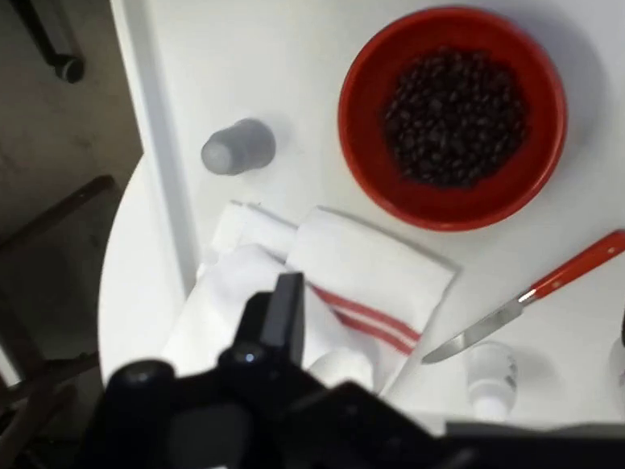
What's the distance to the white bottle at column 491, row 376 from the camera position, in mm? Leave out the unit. 494
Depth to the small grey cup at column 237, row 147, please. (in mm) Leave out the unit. 486
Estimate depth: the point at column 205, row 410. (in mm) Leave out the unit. 111
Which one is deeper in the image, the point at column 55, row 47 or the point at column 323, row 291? point at column 55, row 47
